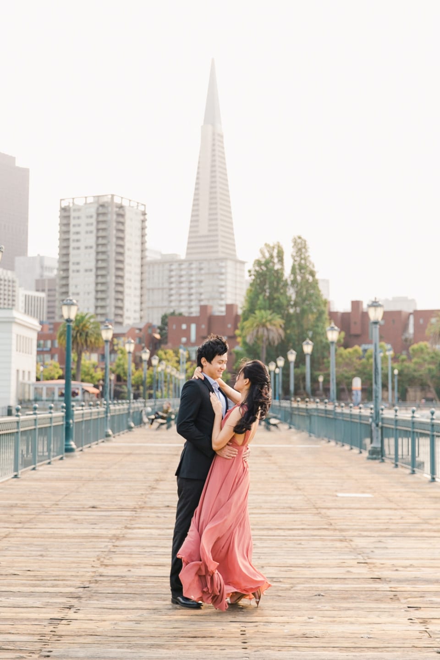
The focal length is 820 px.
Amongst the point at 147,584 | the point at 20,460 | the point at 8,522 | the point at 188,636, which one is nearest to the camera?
the point at 188,636

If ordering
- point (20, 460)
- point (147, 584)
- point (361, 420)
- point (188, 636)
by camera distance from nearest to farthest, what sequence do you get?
point (188, 636)
point (147, 584)
point (20, 460)
point (361, 420)

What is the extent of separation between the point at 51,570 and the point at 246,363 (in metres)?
2.80

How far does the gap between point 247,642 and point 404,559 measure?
3248 millimetres

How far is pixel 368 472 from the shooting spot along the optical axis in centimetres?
1706

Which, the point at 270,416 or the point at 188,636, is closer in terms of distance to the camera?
the point at 188,636

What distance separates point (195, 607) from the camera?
5789 mm

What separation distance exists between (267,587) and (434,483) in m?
10.0

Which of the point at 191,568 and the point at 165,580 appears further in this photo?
the point at 165,580

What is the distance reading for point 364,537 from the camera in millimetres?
8961

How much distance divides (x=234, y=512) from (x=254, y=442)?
23.2 meters

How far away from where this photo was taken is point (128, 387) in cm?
3994

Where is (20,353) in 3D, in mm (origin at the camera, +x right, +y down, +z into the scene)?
(-17184, 2032, 70875)

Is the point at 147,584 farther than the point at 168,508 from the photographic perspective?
No

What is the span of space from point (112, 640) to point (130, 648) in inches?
8.3

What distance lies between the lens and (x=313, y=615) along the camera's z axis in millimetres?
5598

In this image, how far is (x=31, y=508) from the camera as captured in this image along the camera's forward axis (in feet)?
36.8

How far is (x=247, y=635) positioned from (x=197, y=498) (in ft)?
3.56

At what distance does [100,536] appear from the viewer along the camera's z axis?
351 inches

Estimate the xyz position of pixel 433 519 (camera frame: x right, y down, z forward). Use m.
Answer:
(2.72, 2.41, 10.48)

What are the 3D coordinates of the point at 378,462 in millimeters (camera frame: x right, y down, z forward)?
(3834, 3192, 19875)

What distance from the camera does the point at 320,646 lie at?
482cm

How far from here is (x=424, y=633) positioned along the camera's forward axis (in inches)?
204
